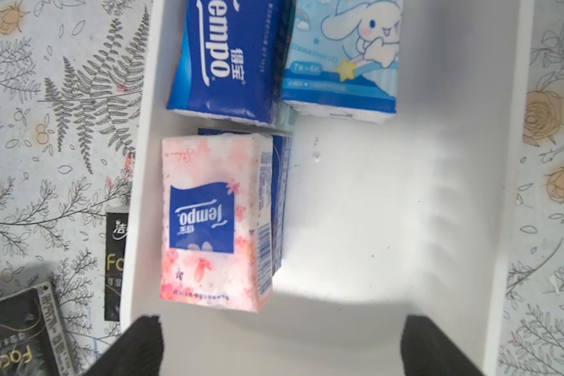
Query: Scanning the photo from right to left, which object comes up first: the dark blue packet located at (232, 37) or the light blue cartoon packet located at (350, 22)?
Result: the light blue cartoon packet
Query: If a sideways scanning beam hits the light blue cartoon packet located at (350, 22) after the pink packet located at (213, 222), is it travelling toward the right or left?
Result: right
